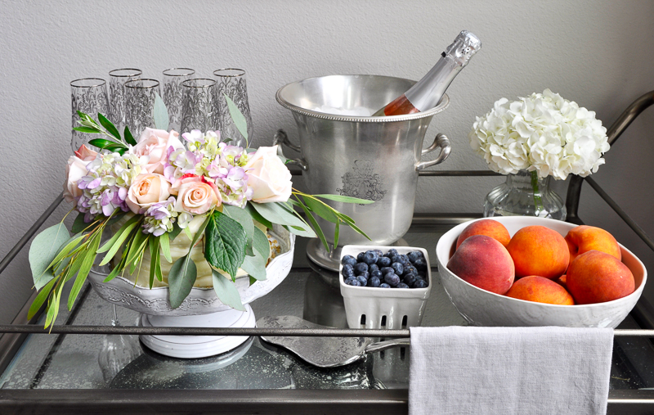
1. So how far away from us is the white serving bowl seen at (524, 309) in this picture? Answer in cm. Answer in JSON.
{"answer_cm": 89.0}
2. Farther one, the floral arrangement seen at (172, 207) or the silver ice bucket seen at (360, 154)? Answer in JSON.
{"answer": "silver ice bucket"}
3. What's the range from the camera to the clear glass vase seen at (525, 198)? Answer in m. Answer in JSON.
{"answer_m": 1.156}
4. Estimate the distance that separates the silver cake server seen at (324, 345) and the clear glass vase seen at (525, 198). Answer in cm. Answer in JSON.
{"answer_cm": 37.9}
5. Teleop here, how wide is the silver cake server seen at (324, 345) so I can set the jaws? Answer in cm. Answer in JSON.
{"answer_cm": 4.8}
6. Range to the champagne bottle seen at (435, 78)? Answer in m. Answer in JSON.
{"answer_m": 1.075}
